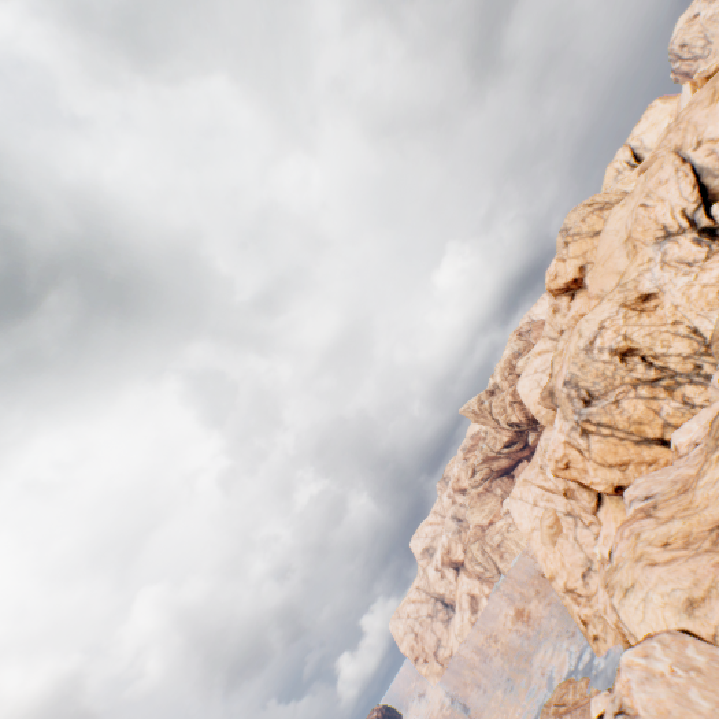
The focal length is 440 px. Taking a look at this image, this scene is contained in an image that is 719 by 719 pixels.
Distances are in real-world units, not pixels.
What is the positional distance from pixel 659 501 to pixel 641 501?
2394 mm

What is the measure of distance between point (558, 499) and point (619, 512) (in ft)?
58.1

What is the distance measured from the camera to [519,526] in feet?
242

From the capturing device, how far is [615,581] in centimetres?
2555

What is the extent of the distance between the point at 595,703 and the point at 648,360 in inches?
1264

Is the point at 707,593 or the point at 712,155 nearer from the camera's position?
the point at 707,593

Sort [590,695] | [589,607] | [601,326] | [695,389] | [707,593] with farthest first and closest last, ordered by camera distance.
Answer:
[589,607] → [590,695] → [601,326] → [695,389] → [707,593]

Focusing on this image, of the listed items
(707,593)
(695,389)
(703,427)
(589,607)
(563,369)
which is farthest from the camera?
(589,607)

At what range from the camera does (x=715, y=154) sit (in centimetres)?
4070

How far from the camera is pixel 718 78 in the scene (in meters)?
40.4

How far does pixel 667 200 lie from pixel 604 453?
85.7 ft

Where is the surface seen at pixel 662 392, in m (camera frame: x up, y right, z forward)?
(-3.26, 29.17, 41.38)

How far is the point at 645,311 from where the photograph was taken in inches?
1740

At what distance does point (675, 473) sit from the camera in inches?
1183

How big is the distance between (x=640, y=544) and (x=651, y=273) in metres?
31.6

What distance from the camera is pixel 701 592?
2034cm

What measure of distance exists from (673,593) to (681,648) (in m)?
3.02

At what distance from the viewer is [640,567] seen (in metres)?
23.5

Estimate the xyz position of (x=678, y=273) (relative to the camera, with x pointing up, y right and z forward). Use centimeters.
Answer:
(831, 3159, 4296)

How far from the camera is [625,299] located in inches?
1826

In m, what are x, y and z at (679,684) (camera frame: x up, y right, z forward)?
(-13.42, 13.35, 17.42)

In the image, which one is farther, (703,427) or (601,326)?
(601,326)

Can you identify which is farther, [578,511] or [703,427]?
[578,511]
